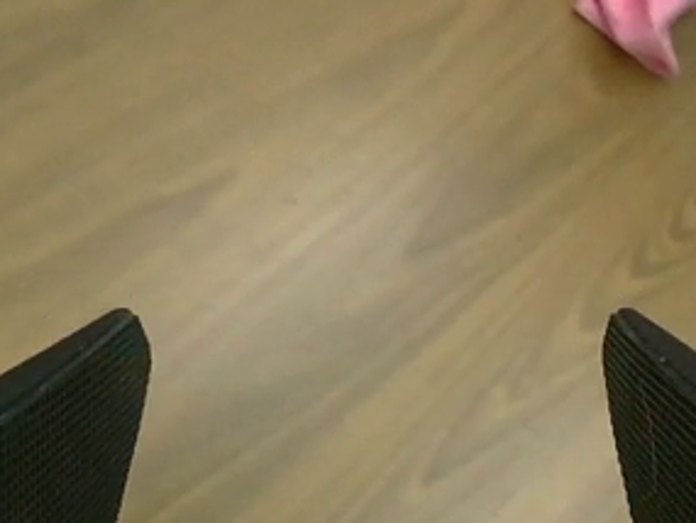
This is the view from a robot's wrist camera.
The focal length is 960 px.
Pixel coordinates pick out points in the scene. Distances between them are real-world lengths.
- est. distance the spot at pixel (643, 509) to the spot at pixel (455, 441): 0.222 m.
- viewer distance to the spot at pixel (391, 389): 0.346 m.
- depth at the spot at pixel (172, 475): 0.316 m.
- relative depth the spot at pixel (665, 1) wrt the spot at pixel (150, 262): 0.076 m.
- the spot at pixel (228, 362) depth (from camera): 0.332 m.
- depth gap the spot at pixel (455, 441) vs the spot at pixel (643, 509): 0.220 m.
